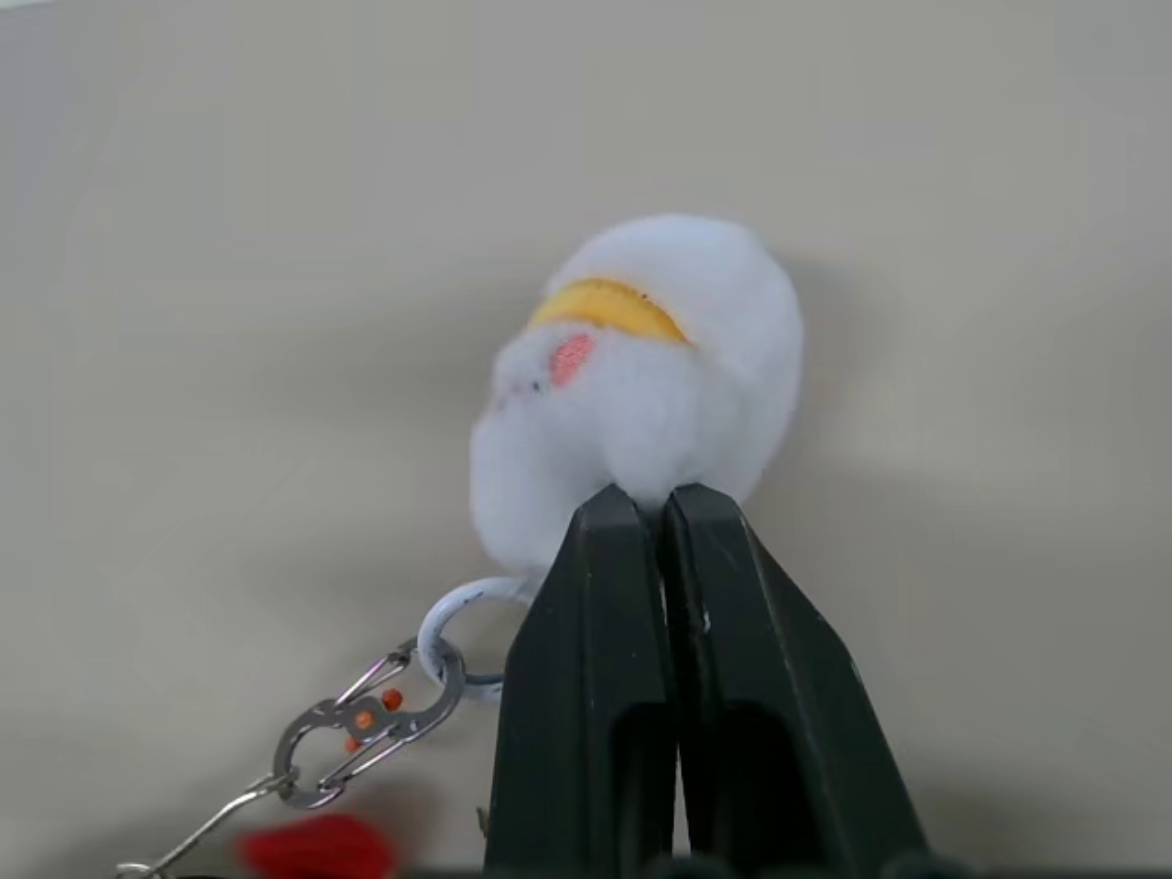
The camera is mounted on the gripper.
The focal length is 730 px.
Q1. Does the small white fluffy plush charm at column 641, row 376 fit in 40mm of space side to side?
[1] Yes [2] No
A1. [2]

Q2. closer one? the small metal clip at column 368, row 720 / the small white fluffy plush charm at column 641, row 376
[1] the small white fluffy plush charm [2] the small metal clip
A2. [1]

